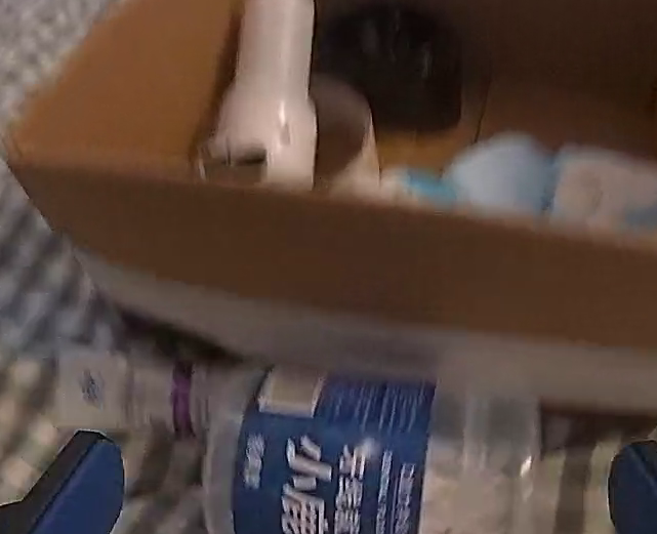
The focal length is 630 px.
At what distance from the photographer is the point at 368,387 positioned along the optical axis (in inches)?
6.87

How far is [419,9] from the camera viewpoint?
0.286 meters

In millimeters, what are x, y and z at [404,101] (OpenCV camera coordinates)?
(34, -75, 278)

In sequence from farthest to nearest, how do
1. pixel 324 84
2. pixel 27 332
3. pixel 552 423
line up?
pixel 324 84
pixel 27 332
pixel 552 423

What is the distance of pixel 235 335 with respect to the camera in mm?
207

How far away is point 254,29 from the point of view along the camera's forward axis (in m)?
0.267

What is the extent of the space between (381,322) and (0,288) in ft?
0.596

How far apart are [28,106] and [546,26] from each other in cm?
23.4

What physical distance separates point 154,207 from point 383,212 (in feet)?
0.207

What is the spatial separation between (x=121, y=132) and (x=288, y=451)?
136mm

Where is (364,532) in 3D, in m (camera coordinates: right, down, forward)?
(0.008, 0.067, 0.151)

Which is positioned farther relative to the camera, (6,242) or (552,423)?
(6,242)

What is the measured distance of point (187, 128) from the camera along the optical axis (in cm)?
26.8

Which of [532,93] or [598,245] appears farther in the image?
[532,93]

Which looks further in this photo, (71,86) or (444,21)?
(444,21)

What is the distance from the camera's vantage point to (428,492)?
0.149 metres

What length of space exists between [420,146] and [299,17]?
0.082 metres

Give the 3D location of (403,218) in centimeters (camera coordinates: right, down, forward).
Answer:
(1.6, -1.1, 13.8)

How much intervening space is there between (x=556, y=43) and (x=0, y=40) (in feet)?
1.171

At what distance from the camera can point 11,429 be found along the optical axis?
0.222 metres

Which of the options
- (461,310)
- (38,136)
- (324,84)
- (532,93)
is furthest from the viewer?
(532,93)

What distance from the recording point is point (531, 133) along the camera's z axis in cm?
28.8

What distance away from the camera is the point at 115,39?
21.1cm
